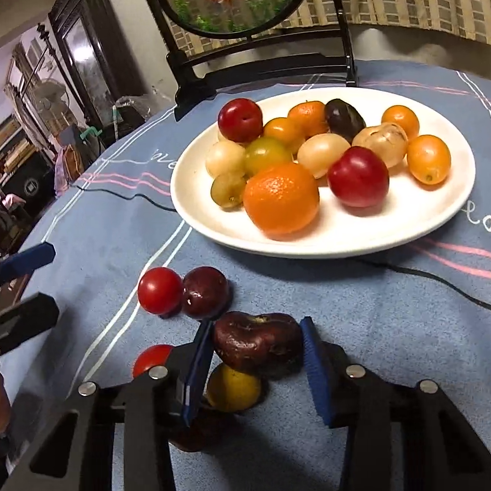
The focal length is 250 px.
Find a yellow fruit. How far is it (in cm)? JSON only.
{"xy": [234, 388], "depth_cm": 10.0}
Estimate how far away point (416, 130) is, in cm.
16.5
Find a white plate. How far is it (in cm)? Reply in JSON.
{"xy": [405, 235], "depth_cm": 10.3}
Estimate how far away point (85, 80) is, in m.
1.071
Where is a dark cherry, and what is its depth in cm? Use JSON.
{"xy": [205, 293], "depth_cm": 13.6}
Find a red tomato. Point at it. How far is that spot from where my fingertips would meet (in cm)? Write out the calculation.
Where the fingertips would meet: pixel (260, 330), depth ≈ 12.9 cm
Red tomato: pixel (160, 291), depth ≈ 14.4 cm
Forward = object depth - fingertip depth = 14.4 - 12.9 = 1.5 cm
Right of the fingertips ≈ -6.1 cm
Down from the fingertips ≈ -1.8 cm
Distance = √(forward² + right² + down²) = √(1.5² + (-6.1)² + (-1.8)²) = 6.5 cm
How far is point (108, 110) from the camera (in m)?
1.247
